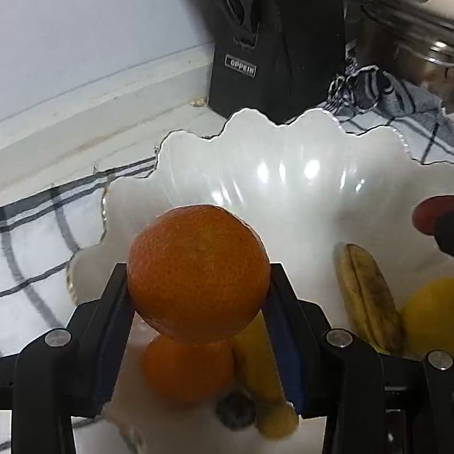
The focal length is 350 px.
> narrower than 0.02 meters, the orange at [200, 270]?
nope
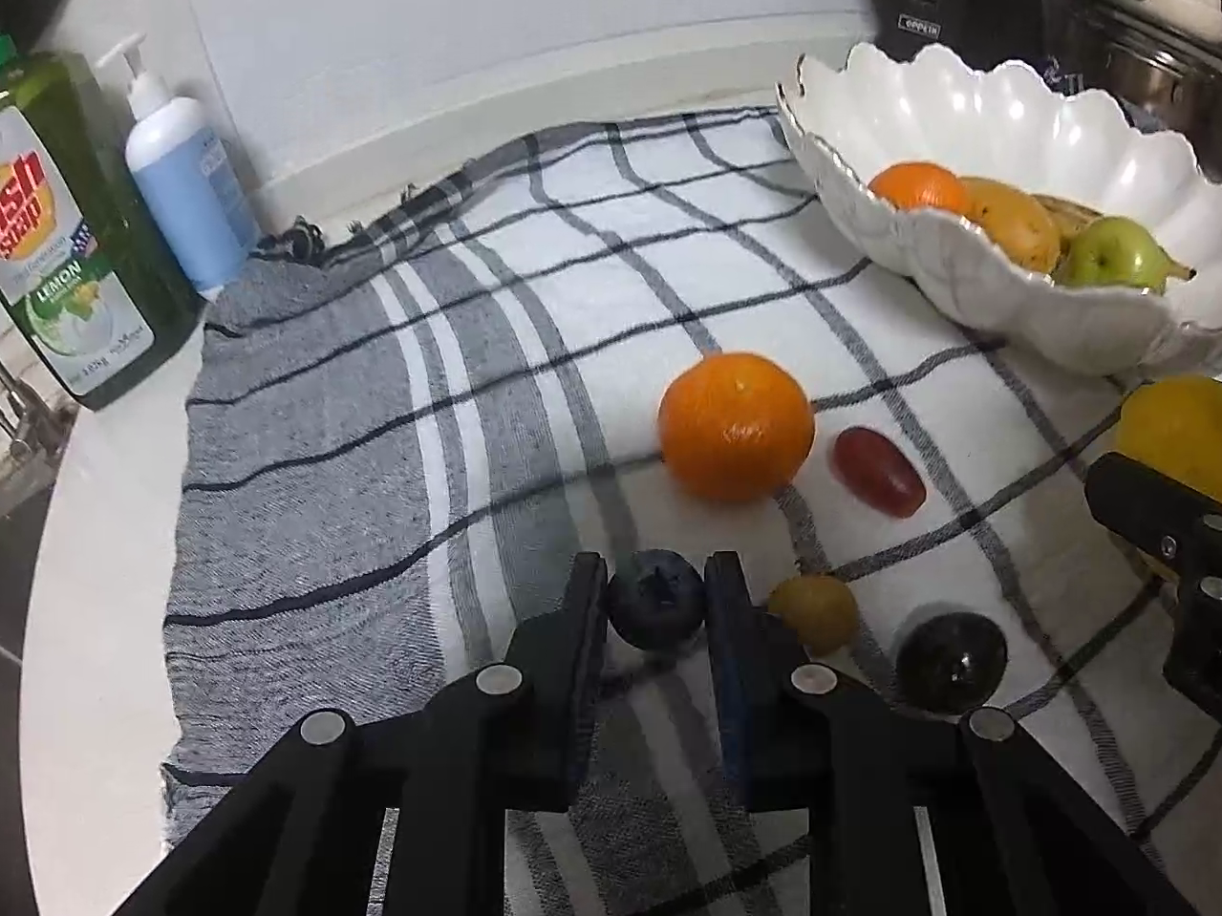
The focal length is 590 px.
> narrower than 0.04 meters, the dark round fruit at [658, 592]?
yep
